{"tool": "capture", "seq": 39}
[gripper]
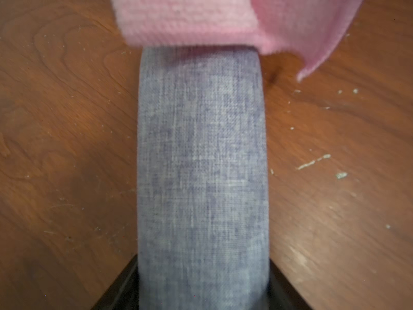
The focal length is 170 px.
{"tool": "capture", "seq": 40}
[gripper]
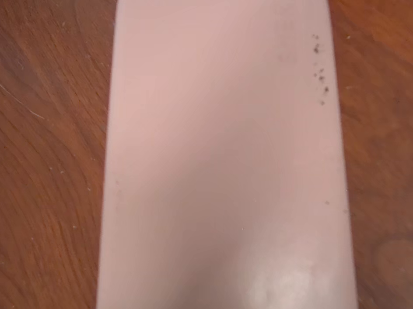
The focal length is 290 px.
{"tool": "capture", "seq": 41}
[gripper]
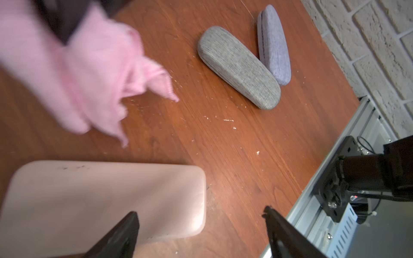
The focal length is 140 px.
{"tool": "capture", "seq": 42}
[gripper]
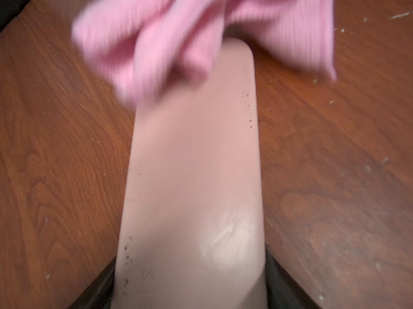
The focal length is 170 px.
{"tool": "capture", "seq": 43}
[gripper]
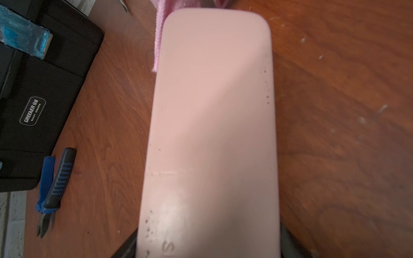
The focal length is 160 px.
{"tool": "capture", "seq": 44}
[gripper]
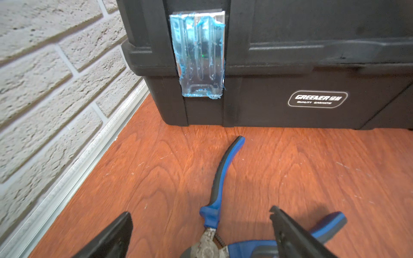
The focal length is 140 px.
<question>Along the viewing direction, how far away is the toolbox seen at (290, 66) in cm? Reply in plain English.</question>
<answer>The camera is 13.1 cm from the toolbox seen at (290, 66).</answer>
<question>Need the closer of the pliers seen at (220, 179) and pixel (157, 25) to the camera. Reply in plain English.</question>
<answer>Pixel (157, 25) is closer.</answer>
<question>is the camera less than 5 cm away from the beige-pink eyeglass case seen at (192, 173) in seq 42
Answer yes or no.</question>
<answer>No.</answer>
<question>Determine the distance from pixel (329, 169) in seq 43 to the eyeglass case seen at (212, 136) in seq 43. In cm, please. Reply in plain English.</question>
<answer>My estimate is 6.7 cm.</answer>
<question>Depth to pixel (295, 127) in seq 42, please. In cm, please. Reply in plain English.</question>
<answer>12.1 cm.</answer>
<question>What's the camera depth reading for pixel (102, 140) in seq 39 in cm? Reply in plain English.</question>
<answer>Maybe 12.4 cm.</answer>
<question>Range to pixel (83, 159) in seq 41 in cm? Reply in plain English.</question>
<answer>15.0 cm or so.</answer>
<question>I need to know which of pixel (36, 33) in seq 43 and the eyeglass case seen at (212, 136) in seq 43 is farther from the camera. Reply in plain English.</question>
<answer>Pixel (36, 33) in seq 43 sits farther back.</answer>
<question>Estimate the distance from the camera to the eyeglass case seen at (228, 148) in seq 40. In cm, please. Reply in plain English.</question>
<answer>Around 9.8 cm.</answer>
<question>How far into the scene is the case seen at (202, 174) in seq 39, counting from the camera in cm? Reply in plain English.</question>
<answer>Roughly 6.8 cm from the viewpoint.</answer>
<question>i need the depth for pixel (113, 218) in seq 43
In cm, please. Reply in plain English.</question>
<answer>Pixel (113, 218) in seq 43 sits about 19.3 cm away.</answer>
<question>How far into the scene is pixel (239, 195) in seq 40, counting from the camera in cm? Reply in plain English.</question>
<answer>About 9.2 cm from the camera.</answer>
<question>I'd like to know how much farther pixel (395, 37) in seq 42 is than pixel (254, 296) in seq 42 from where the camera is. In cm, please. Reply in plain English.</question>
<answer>It's 5.2 cm deeper.</answer>
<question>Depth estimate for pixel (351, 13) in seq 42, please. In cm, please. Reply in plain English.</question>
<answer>Looks like 13.4 cm.</answer>
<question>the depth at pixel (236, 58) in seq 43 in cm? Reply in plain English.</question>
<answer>Roughly 9.3 cm from the viewpoint.</answer>
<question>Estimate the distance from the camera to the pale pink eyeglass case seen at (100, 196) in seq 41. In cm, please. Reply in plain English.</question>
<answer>It's roughly 13.3 cm from the lens.</answer>
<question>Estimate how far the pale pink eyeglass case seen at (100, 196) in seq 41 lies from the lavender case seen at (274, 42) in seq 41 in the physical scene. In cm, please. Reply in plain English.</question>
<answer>approx 33.5 cm</answer>
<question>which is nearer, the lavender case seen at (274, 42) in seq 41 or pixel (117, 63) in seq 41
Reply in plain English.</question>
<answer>Pixel (117, 63) in seq 41, by the look of it.</answer>
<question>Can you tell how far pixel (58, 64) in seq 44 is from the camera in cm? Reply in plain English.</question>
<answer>That's 20.6 cm.</answer>
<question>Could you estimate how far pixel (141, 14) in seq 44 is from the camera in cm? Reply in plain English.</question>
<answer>The depth is 11.6 cm.</answer>
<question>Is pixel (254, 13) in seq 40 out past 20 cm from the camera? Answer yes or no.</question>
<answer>No.</answer>
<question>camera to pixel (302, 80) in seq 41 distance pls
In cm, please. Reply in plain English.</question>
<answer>It's roughly 33.1 cm from the lens.</answer>
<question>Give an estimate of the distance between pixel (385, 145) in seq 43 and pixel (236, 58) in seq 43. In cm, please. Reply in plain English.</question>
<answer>My estimate is 8.5 cm.</answer>
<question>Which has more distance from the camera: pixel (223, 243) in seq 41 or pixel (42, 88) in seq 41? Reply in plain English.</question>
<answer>Pixel (223, 243) in seq 41 is further away.</answer>
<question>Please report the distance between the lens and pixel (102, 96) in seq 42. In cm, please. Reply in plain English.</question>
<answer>It's about 15.9 cm away.</answer>
